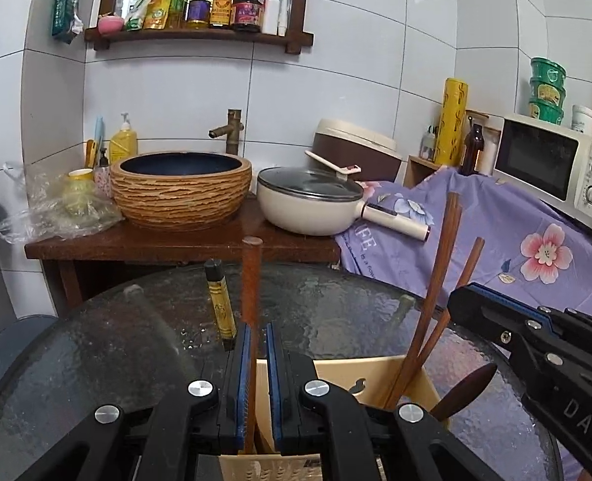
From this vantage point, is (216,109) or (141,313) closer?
(141,313)

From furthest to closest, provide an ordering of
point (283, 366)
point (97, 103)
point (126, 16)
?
1. point (97, 103)
2. point (126, 16)
3. point (283, 366)

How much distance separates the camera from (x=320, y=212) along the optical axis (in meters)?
0.703

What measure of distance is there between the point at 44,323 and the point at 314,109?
113.8 centimetres

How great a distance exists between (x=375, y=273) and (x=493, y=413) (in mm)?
466

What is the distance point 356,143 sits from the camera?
871 millimetres

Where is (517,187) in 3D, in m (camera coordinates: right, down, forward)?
(0.719, -0.175, 0.775)

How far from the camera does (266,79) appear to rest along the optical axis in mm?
945

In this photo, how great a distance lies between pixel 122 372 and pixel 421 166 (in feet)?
4.042

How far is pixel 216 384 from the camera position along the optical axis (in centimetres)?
8.2

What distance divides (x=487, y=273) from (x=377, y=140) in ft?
1.743

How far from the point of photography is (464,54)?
1004 mm

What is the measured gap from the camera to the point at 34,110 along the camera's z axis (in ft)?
1.629

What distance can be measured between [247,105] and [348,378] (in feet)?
3.202

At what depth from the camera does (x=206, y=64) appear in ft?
2.843

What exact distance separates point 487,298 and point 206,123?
1.020 m

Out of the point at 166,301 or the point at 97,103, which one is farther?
the point at 97,103

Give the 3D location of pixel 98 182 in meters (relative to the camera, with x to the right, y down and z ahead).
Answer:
(-0.581, -0.182, 0.754)

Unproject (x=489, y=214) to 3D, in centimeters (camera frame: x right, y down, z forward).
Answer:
(59.9, -8.3, 79.4)

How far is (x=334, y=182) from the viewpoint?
2.600ft

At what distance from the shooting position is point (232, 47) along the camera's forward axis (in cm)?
86.4

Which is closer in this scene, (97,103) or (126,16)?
(126,16)

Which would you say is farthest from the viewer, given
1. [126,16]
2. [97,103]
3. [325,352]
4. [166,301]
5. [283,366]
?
[97,103]
